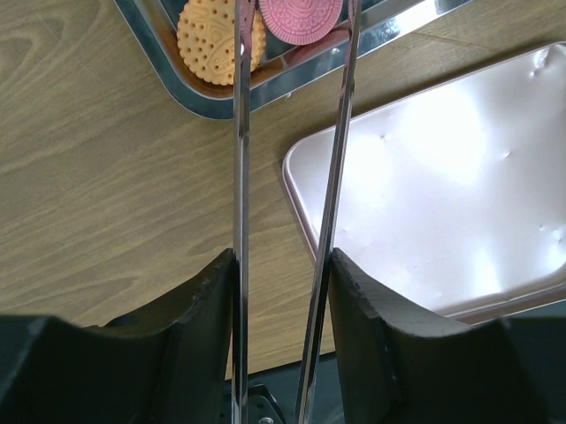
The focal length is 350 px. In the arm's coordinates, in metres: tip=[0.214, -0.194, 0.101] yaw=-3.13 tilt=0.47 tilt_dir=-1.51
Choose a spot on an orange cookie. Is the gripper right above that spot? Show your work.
Orange cookie: at (217, 43)
Spot straight below the gripper: (286, 186)
Gap right in the image ≈ -0.037 m
Gap up in the image ≈ 0.087 m
Image right, in the arm's axes = (cos(yaw), sin(yaw)) = (cos(-3.13), sin(-3.13)) = (-1.000, -0.012)
Image up, in the arm's axes = (-sin(yaw), cos(yaw)) = (0.012, -1.000)
Move = gap right × image right + gap up × image up = -0.037 × (-1.000, -0.012) + 0.087 × (0.012, -1.000) = (0.038, -0.087) m
New position = tip + move = (0.214, -0.194) + (0.038, -0.087) = (0.252, -0.281) m
Length of the move = √(0.038² + (-0.087)²) = 0.095 m
Lined up (within 0.02 m)? 0.095 ≥ 0.02, so no
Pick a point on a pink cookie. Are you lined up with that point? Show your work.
Pink cookie: at (300, 19)
Spot straight below the gripper: (286, 186)
Gap right in the image ≈ 0.008 m
Gap up in the image ≈ 0.098 m
Image right, in the arm's axes = (cos(yaw), sin(yaw)) = (cos(-3.13), sin(-3.13)) = (-1.000, -0.012)
Image up, in the arm's axes = (-sin(yaw), cos(yaw)) = (0.012, -1.000)
Move = gap right × image right + gap up × image up = 0.008 × (-1.000, -0.012) + 0.098 × (0.012, -1.000) = (-0.007, -0.098) m
New position = tip + move = (0.214, -0.194) + (-0.007, -0.098) = (0.207, -0.292) m
Length of the move = √((-0.007)² + (-0.098)²) = 0.098 m
Lined up (within 0.02 m)? 0.098 ≥ 0.02, so no
